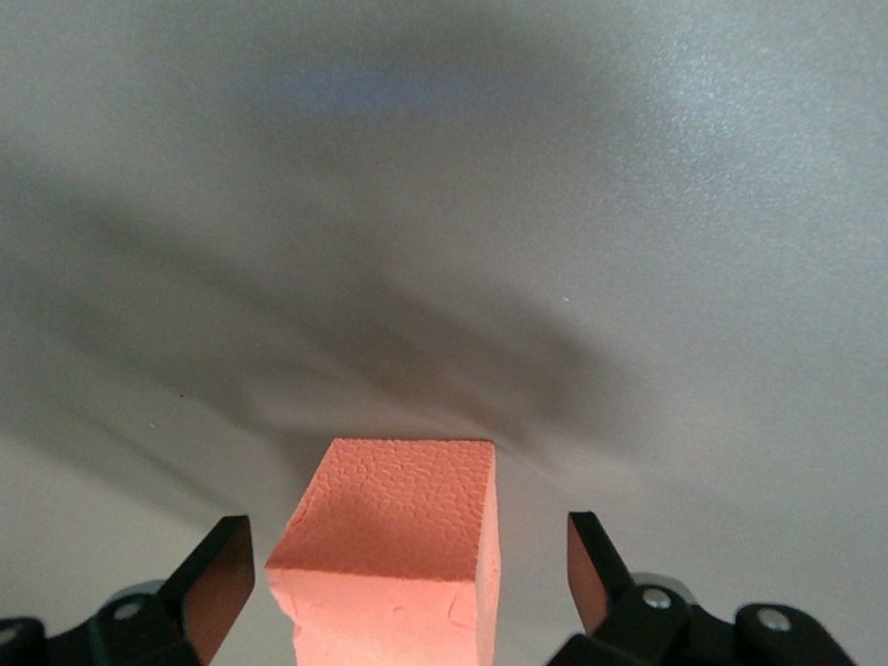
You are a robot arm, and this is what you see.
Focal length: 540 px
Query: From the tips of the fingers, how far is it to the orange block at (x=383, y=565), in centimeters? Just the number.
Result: 2.7
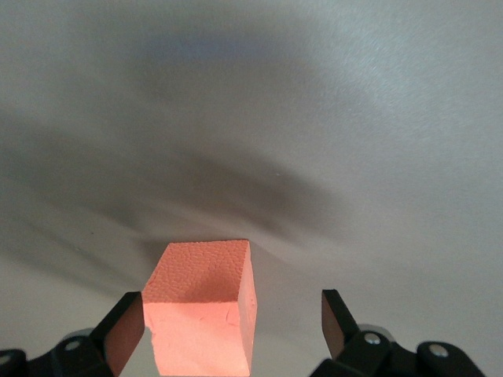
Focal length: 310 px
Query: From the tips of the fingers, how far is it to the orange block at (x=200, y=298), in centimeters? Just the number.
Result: 1.8
